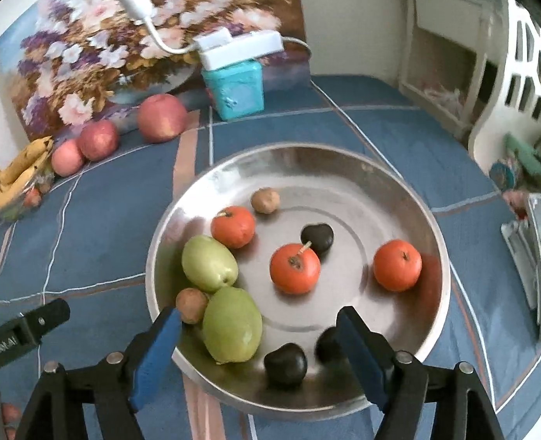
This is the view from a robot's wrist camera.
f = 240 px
Query: Work out whether point (233, 139) or point (280, 383) is the more distant one. Answer in a sentence.
Result: Point (233, 139) lies farther out.
Query: In this photo, does point (391, 214) lie less than 9.5 cm from the point the shot was taken from? Reply YES or NO.
Result: NO.
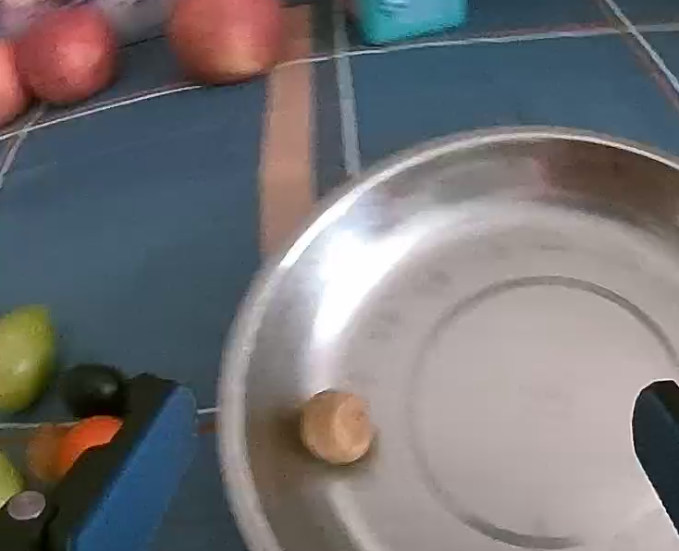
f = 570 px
Query: Work out whether point (425, 385) or point (184, 252) is the more distant one. Answer in a sentence.
Result: Point (184, 252) lies farther out.
Query: In this photo, does point (643, 539) lie less than 9 cm from the point the shot was taken from? Reply YES or NO.
Result: NO.
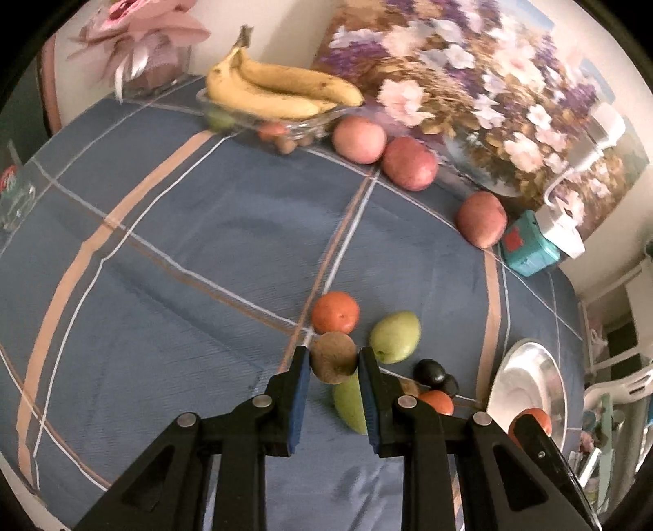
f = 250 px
Query: Work out whether point (511, 414) or point (143, 253) is the more distant one. Answer in a sentence.
Result: Point (511, 414) lies farther out.
Query: In this photo, does point (492, 182) lie less than 60 cm from the point the shot was taken from? Reply YES or NO.
Result: YES.
